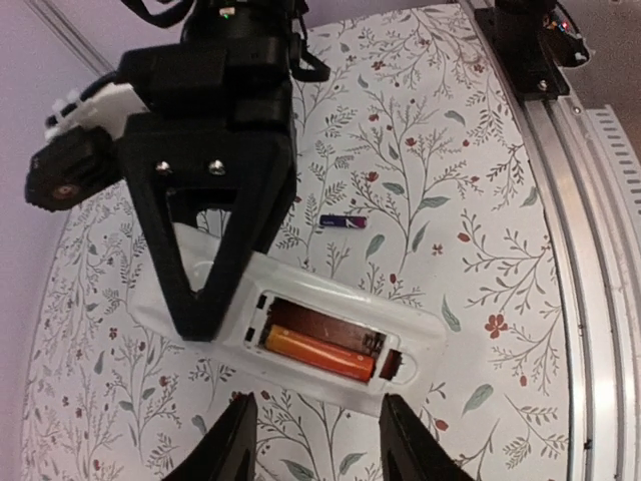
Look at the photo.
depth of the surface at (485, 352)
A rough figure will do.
~23 cm
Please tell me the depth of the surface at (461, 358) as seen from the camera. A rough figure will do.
~23 cm
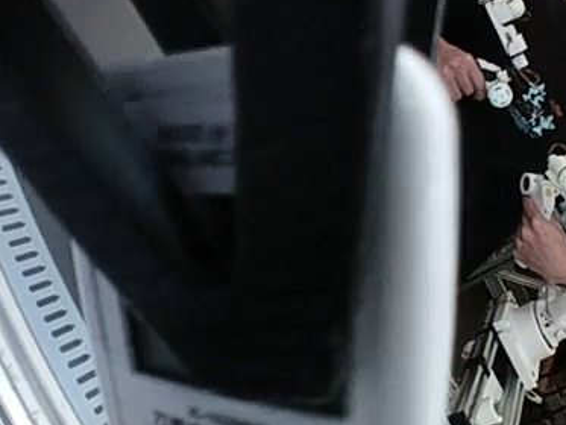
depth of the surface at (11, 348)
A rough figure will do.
~27 cm
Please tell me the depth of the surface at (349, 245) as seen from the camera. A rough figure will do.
~4 cm
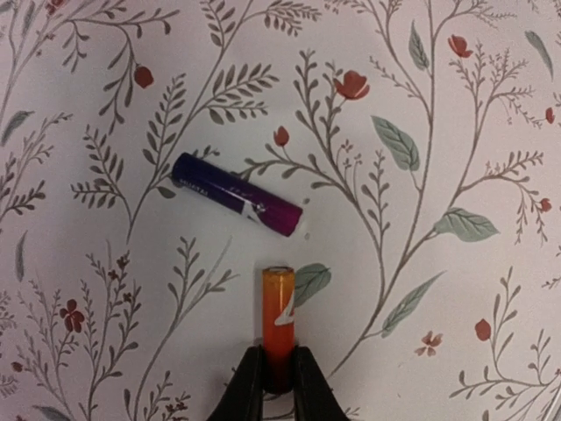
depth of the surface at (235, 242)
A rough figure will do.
~10 cm
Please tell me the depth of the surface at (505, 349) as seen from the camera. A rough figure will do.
~9 cm
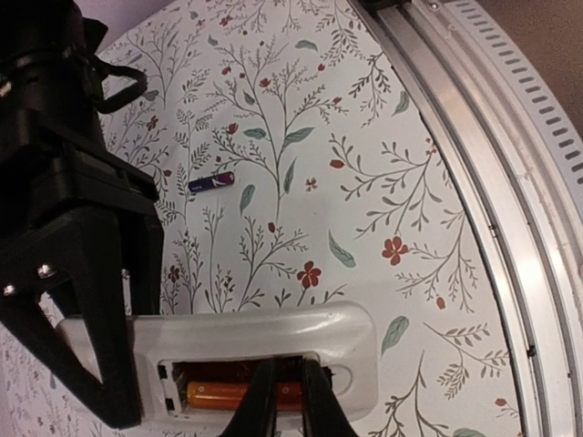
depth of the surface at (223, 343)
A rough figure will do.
~10 cm
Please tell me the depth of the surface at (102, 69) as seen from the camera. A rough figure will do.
~12 cm
